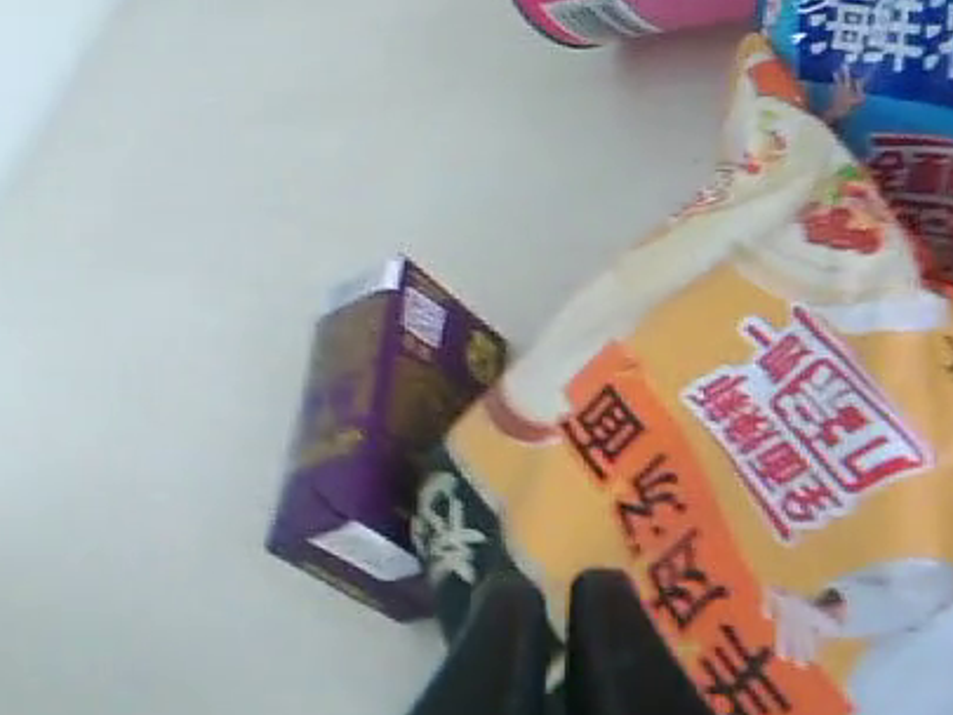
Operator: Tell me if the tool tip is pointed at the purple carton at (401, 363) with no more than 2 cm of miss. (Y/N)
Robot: N.
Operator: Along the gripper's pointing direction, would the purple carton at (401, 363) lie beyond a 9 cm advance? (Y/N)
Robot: Y.
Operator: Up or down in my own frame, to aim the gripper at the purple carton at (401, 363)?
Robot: Down.
